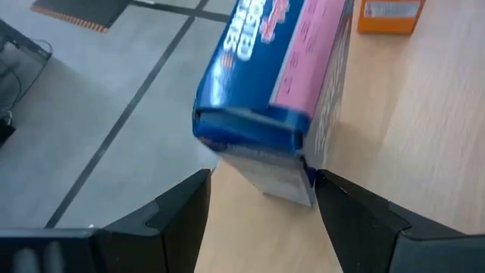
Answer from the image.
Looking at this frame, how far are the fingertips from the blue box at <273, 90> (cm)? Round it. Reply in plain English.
Straight-line range from the fingertips to the blue box at <273, 90>: 5 cm.

